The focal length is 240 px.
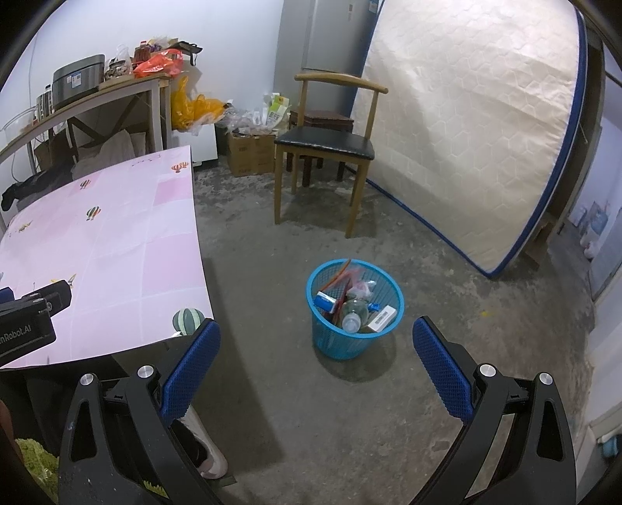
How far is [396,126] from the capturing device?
125.4 cm

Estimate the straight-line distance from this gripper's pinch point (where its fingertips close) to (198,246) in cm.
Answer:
19.5

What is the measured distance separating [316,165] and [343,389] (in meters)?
1.48

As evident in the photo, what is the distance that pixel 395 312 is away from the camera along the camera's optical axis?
0.50 meters

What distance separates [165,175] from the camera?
38.8 centimetres

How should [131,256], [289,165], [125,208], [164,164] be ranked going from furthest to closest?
[289,165]
[164,164]
[125,208]
[131,256]

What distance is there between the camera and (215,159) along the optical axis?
149.5cm

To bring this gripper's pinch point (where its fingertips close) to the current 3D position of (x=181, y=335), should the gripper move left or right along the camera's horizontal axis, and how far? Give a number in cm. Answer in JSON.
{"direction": "left", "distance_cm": 11.4}

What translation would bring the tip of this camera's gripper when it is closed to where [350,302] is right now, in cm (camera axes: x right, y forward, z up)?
(7.1, 41.6, -7.4)

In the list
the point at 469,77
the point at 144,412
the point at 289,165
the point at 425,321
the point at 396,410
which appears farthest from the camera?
the point at 289,165

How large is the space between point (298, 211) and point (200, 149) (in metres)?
0.91

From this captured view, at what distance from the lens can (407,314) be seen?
2.600 feet

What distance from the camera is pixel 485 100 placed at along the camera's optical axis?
0.75 meters

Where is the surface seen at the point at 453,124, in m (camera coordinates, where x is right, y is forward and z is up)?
(0.689, 0.948, 0.664)

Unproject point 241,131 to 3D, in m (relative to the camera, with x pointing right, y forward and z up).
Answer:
(-0.491, 1.312, 0.778)

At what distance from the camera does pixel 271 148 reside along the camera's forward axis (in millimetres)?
1413

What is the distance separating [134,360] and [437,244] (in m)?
1.28

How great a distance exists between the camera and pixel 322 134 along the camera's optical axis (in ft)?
3.17

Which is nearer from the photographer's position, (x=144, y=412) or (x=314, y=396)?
(x=144, y=412)

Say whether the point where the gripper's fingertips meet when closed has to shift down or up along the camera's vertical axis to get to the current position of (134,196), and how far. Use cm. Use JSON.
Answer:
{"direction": "up", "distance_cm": 14.1}

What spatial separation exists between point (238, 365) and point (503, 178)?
4.180 ft

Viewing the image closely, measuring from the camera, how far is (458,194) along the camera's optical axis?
1048 millimetres

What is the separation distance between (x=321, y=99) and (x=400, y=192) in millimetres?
909

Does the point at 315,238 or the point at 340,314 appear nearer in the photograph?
the point at 340,314

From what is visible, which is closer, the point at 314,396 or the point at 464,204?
the point at 314,396

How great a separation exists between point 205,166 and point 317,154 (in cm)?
110.6

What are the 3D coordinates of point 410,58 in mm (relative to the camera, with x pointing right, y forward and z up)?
(552, 994, 1181)
